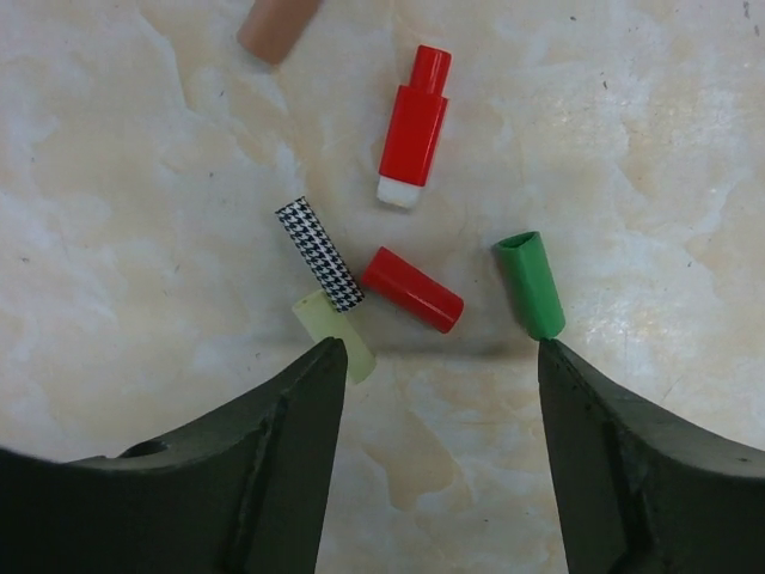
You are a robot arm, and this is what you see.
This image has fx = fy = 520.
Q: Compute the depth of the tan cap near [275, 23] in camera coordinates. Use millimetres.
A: around 128 millimetres
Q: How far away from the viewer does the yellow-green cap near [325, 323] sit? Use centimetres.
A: around 15.6 centimetres
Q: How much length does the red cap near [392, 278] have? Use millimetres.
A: around 31 millimetres
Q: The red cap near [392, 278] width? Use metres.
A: around 0.012 metres
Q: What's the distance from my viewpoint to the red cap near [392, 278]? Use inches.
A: around 6.0 inches
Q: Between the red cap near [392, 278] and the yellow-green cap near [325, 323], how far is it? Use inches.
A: around 1.0 inches
